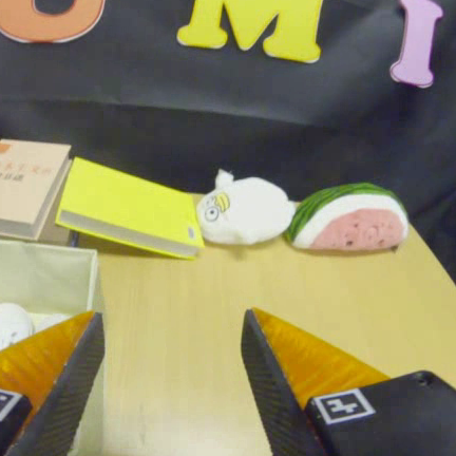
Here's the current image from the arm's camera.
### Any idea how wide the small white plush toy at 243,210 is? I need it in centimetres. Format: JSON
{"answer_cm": 18.1}

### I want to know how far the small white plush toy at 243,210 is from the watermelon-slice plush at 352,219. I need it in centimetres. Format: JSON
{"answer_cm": 22.5}

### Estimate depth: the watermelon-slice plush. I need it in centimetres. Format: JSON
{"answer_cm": 60.4}

